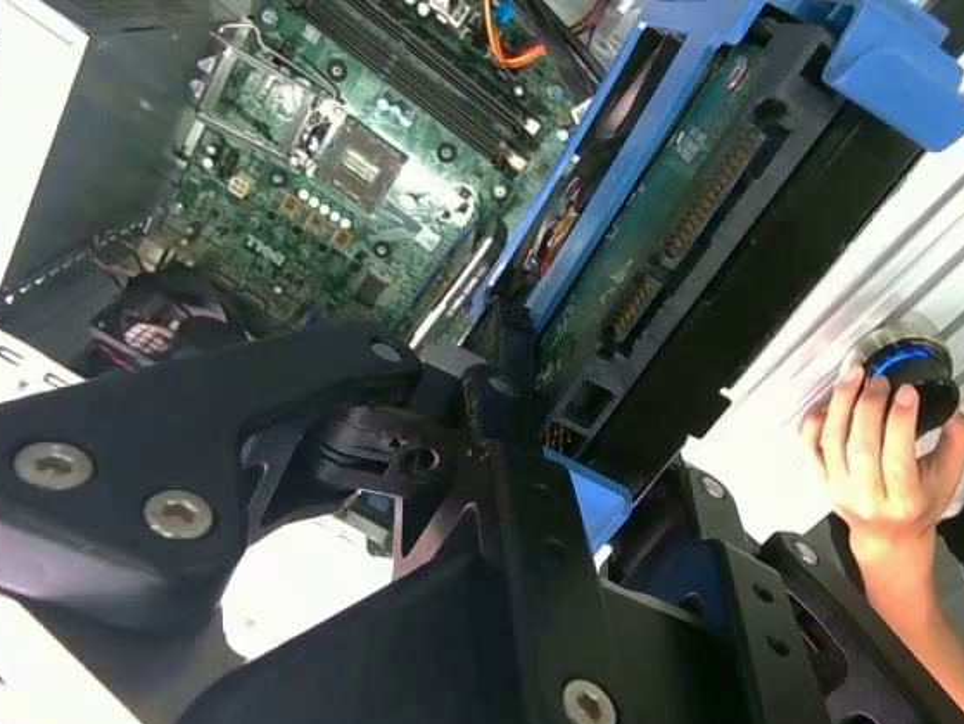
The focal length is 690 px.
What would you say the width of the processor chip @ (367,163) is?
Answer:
0.039 meters.
